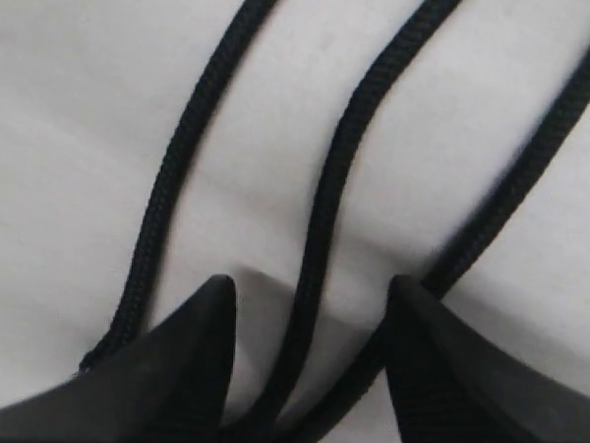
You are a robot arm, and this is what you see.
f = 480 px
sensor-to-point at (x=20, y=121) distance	14cm.
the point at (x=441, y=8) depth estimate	11cm.
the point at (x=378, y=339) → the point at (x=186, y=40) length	9cm.
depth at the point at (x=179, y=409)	7cm.
